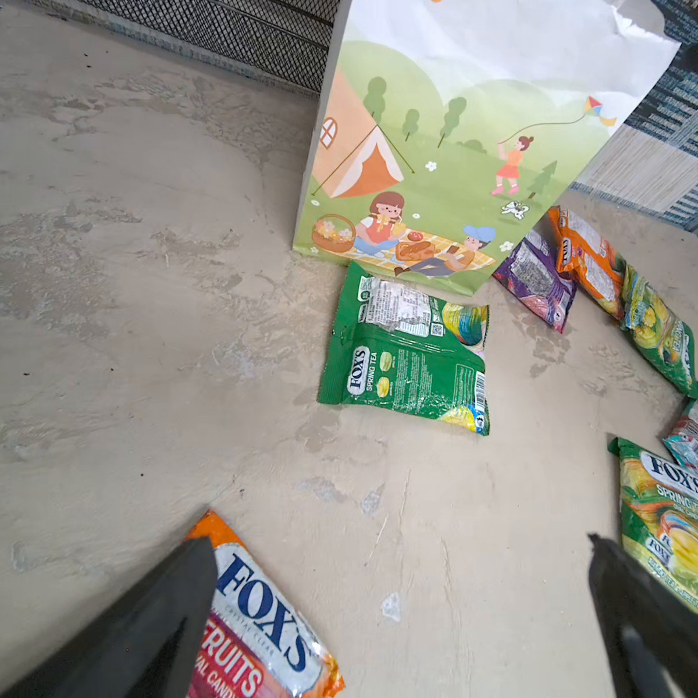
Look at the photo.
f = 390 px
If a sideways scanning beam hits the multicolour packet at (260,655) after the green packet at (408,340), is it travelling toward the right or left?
Left.
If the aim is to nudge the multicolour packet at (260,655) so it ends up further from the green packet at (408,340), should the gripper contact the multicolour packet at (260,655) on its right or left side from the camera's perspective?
Right.
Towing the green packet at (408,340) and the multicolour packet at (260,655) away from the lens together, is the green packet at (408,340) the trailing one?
No.
